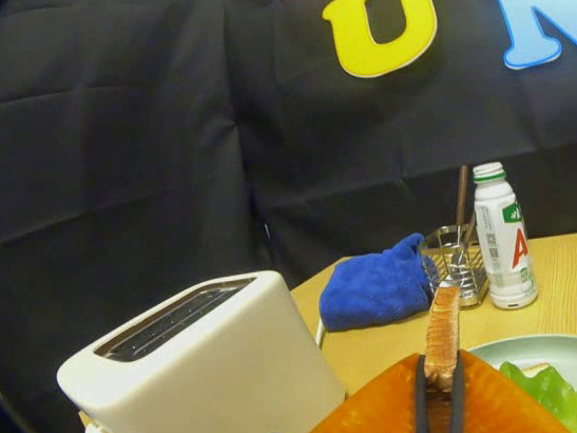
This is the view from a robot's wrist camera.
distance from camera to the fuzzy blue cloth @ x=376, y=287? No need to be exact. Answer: I'd say 45 cm.
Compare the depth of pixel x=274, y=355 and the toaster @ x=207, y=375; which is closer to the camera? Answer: Looks like the toaster @ x=207, y=375.
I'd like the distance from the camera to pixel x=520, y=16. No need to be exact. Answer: The depth is 44 cm.
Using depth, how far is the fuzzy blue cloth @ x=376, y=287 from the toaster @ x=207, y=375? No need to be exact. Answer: The distance is about 32 cm.
